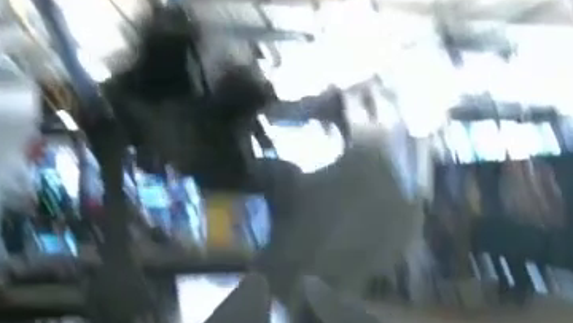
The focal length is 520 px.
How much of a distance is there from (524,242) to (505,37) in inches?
63.67

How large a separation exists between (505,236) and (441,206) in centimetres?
54.3

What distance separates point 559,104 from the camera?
13.853 ft

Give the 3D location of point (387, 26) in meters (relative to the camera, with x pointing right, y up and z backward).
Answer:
(0.749, 1.014, -4.116)

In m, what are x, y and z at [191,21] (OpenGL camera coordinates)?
(-0.081, 0.117, -0.442)

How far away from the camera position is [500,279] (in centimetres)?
428.0

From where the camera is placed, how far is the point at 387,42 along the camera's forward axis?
413.7 cm

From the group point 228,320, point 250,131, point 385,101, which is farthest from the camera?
point 385,101

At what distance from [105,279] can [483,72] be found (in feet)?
13.39

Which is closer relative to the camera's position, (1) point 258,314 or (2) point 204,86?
(1) point 258,314

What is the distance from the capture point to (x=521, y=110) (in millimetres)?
4264

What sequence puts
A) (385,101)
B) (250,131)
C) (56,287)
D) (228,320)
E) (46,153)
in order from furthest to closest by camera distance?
(385,101) > (46,153) > (56,287) > (250,131) > (228,320)

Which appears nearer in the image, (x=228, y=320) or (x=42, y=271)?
(x=228, y=320)

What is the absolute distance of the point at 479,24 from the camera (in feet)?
13.89

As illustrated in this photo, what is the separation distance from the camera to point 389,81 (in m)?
4.18

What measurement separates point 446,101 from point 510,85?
19.56 inches

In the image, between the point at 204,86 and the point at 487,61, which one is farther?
the point at 487,61

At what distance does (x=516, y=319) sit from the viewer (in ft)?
14.22

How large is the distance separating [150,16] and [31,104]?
3.99 metres

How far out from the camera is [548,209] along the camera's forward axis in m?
4.28

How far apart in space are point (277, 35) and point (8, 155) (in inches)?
89.63

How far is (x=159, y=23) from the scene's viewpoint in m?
0.44

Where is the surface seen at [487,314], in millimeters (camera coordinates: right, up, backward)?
(1663, -1278, -4377)
